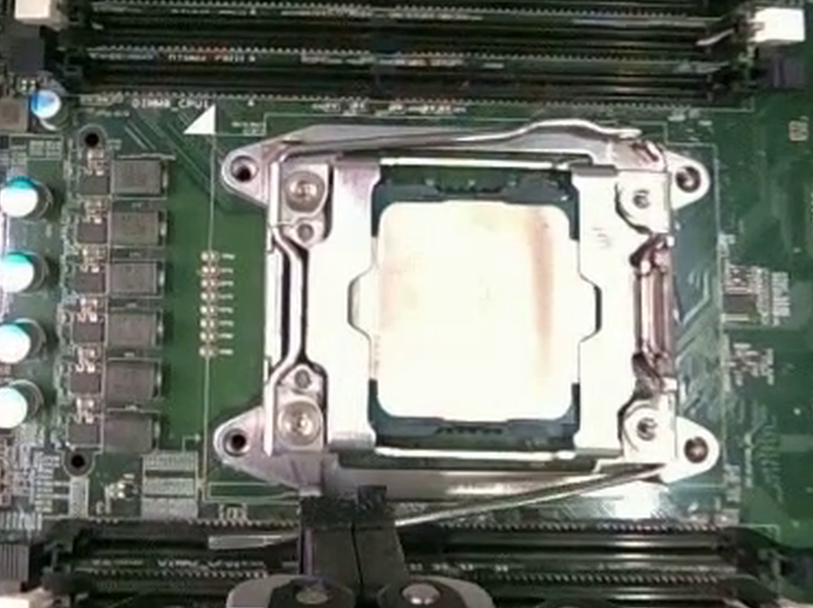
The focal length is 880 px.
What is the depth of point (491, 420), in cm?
17.1
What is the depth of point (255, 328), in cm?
17.9
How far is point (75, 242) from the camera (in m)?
0.180
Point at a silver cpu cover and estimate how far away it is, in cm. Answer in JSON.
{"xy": [471, 284], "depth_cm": 17.3}
